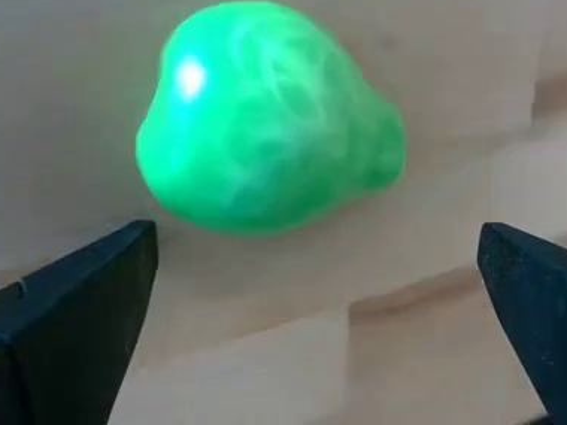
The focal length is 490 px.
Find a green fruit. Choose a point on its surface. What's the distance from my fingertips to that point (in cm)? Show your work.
Where the fingertips would meet: at (315, 245), depth: about 11.0 cm
Green fruit: at (272, 131), depth: about 8.5 cm
Ahead = object depth - fingertip depth = 8.5 - 11.0 = -2.5 cm
Right of the fingertips: about -1.0 cm
Down from the fingertips: about -2.4 cm
Distance = sqrt(ahead^2 + right^2 + down^2) = sqrt((-2.5)^2 + (-1.0)^2 + (-2.4)^2) = 3.6 cm
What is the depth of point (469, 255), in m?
0.14
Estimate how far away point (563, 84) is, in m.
0.12
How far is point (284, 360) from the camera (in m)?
0.13
